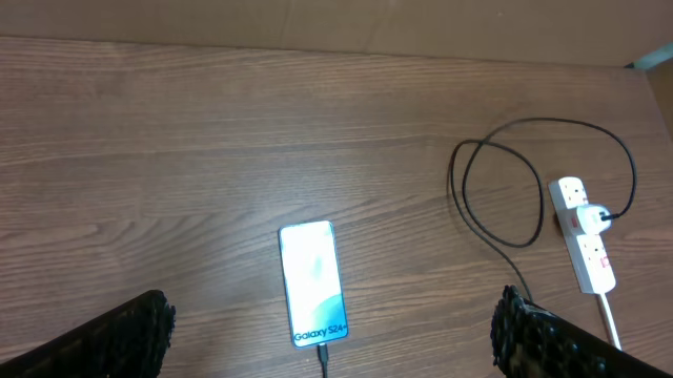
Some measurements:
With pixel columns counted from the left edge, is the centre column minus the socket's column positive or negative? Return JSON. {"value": "negative"}
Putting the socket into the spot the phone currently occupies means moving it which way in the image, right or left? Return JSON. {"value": "left"}
